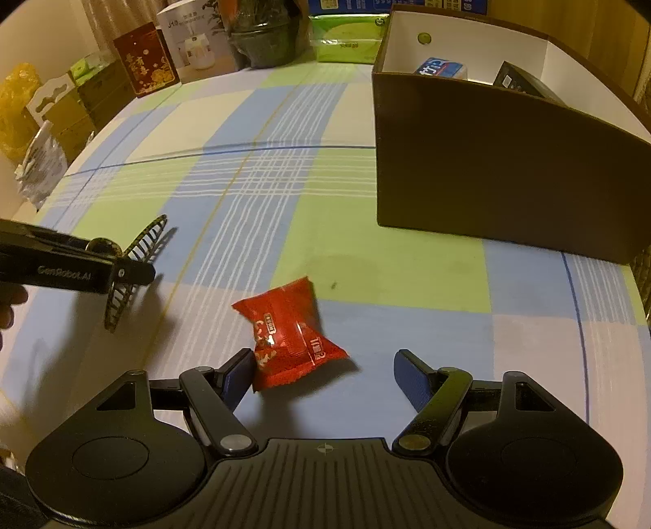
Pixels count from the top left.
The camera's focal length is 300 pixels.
Query: Could you figure out which of the spot at pixel (x=581, y=235) and the red snack packet @ (x=291, y=332) is farther away? Reply in plain English.
Result: Between the spot at pixel (x=581, y=235) and the red snack packet @ (x=291, y=332), the object deeper in the scene is the spot at pixel (x=581, y=235).
Query: i need the depth for the dark pot @ (x=265, y=36)
Round it. Reply in plain English.
Result: In camera coordinates, the dark pot @ (x=265, y=36) has a depth of 39 cm.
Query: Camera-to-red box @ (x=145, y=58) range? Round it. Reply in plain English.
Result: From the lens, the red box @ (x=145, y=58) is about 42 cm away.
Query: What's the camera's distance to the blue pack @ (x=441, y=67)? Round it. Reply in plain English.
Result: The estimated depth of the blue pack @ (x=441, y=67) from the camera is 28 cm.
Query: Which is farther out, the brown cardboard box @ (x=488, y=162) or the white carton @ (x=191, y=41)? Reply in plain English.
Result: As for the brown cardboard box @ (x=488, y=162) and the white carton @ (x=191, y=41), the farther away is the white carton.
Query: distance from camera to the spot at pixel (x=535, y=254)? Round it. Reply in plain English.
Result: The photo places the spot at pixel (x=535, y=254) at a depth of 19 cm.
Query: Tell me the distance from the camera to the spot at pixel (x=317, y=263). Round it. Reply in plain English.
Result: Looking through the camera, the spot at pixel (x=317, y=263) is about 21 cm away.
